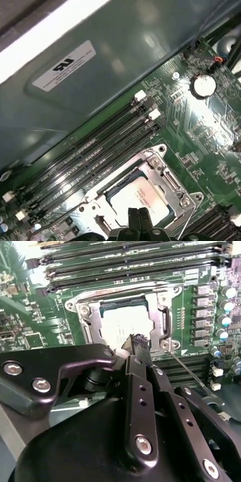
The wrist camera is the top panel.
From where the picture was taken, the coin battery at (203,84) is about 19.5 cm away.
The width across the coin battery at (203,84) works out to 2.3 cm.
